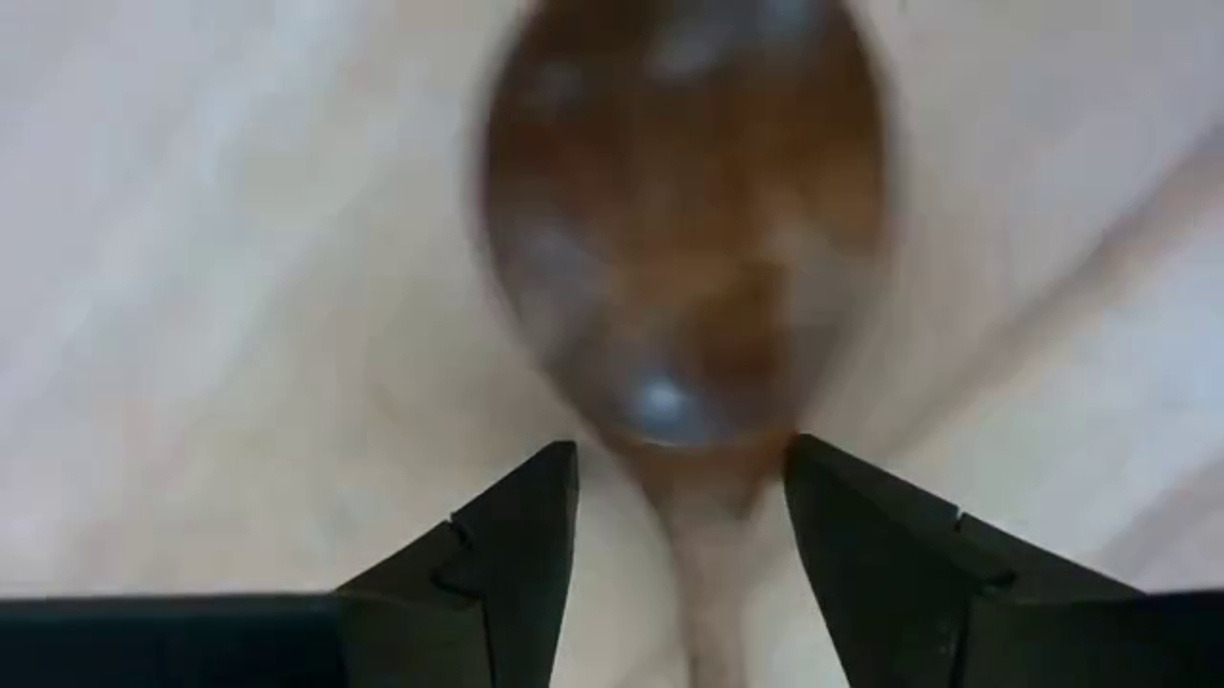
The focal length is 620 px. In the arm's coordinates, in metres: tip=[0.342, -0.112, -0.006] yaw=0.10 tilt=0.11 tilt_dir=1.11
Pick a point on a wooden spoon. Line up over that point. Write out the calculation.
Wooden spoon: at (681, 199)
Going straight down, the gripper lands at: (672, 452)
Error right in the image ≈ 0.000 m
Error up in the image ≈ 0.044 m
Image right, in the arm's axes = (cos(yaw), sin(yaw)) = (cos(0.10), sin(0.10)) = (0.995, 0.100)
Image up, in the arm's axes = (-sin(yaw), cos(yaw)) = (-0.100, 0.995)
Move = error right × image right + error up × image up = 0.000 × (0.995, 0.100) + 0.044 × (-0.100, 0.995) = (-0.004, 0.044) m
New position = tip + move = (0.342, -0.112) + (-0.004, 0.044) = (0.338, -0.068) m
Length of the move = √((-0.004)² + 0.044²) = 0.044 m
Lined up before moving (within 0.02 m)? 0.044 ≥ 0.02, so no
